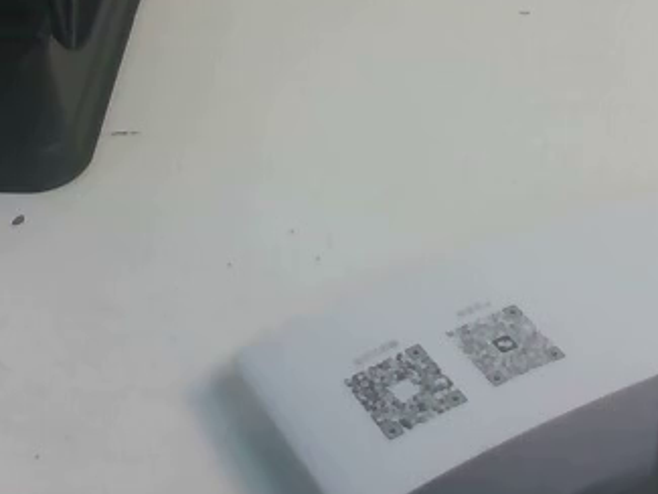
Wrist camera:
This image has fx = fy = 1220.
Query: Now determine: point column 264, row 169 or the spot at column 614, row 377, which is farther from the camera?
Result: Point column 264, row 169 is deeper.
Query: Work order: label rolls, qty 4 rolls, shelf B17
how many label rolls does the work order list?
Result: 4 rolls
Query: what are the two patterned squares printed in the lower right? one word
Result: QR-codes
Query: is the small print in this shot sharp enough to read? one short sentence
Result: No, the image is soft and the small text is too blurry to read.
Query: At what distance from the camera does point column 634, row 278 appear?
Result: 11.8 in, roughly.
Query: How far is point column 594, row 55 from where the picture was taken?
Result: Somewhere near 15.5 in.
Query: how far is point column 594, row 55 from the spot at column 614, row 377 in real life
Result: approx 6.0 in
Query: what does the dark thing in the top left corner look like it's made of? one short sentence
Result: It looks like it's made of black plastic.
